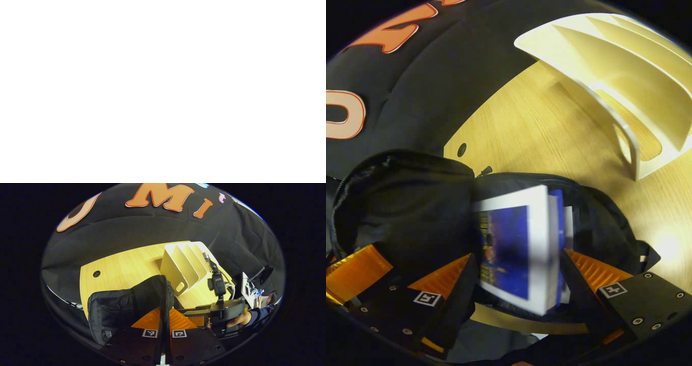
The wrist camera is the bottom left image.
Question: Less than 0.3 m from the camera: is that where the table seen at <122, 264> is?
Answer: nope

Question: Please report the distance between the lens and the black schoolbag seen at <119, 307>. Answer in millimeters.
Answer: The black schoolbag seen at <119, 307> sits about 295 mm away.

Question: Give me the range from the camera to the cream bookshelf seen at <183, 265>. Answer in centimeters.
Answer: About 40.9 cm from the camera.

